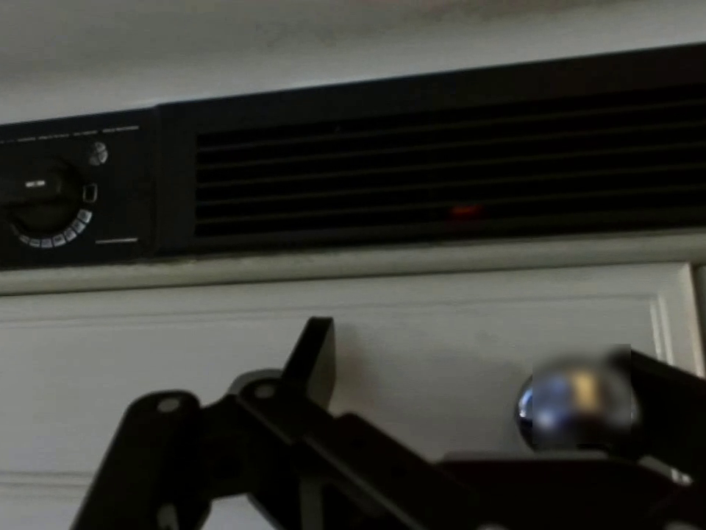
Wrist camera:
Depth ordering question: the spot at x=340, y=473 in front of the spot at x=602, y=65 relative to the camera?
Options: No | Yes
Yes
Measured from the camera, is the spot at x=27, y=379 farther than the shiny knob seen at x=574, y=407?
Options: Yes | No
Yes
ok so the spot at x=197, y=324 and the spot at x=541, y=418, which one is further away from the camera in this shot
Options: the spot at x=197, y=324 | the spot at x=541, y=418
the spot at x=197, y=324
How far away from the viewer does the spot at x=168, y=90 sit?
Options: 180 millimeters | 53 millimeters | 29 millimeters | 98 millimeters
180 millimeters
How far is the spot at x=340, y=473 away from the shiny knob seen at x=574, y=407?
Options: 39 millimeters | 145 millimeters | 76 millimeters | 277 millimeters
76 millimeters
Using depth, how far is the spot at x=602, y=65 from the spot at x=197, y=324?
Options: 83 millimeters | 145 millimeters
145 millimeters
